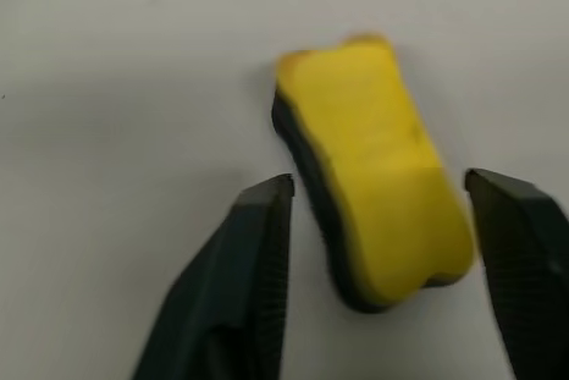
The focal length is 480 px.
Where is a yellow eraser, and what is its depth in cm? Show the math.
Position in the image: (368, 180)
Edges: (325, 49), (417, 289)
Size in pixels = sqrt((417 - 325)^2 + (289 - 49)^2) = 257 px
Actual size: about 6.3 cm
Distance = focal length * actual size / size in pixels = 480 * 6.3 / 257 = 11.8 cm
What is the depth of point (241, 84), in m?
0.141
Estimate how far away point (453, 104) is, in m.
0.145
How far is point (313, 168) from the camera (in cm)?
11.9
